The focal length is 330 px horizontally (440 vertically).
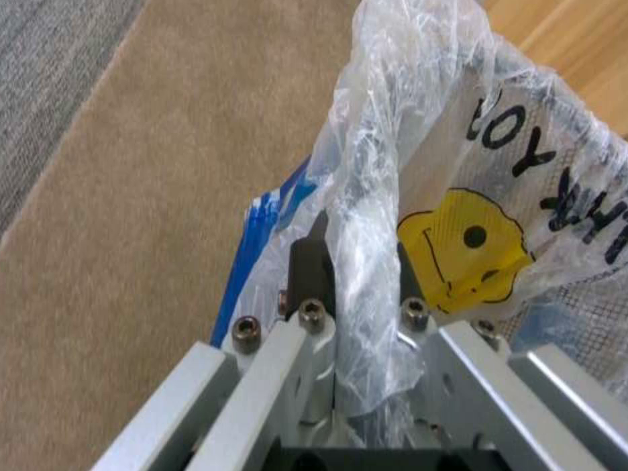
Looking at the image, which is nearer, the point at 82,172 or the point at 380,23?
the point at 380,23

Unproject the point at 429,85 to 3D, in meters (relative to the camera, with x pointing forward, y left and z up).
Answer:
(0.140, -0.050, 0.048)

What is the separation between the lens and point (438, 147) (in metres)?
0.18

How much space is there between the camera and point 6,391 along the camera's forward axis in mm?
332

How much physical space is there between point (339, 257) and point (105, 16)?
602 mm

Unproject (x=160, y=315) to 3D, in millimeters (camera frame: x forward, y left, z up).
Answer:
(422, 201, -79)

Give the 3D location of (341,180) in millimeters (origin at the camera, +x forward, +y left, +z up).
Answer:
(123, -10, 15)

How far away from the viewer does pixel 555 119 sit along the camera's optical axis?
0.525 ft

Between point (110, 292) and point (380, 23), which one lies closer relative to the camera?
point (380, 23)

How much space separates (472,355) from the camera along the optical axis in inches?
3.10

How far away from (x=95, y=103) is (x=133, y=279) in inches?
8.26

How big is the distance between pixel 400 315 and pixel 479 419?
0.105 feet

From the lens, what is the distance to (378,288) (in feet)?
0.33

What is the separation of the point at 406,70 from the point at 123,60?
1.740ft

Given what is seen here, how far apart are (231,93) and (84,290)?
341 millimetres

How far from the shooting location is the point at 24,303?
360 mm

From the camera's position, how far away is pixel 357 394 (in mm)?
96

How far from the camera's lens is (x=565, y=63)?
1.477 ft

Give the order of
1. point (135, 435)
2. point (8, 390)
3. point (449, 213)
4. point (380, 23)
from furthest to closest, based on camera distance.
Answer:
point (8, 390)
point (449, 213)
point (380, 23)
point (135, 435)

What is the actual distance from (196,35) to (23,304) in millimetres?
422

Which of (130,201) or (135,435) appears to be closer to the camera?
(135,435)

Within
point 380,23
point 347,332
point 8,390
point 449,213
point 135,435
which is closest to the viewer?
point 135,435

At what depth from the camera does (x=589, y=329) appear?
0.20m
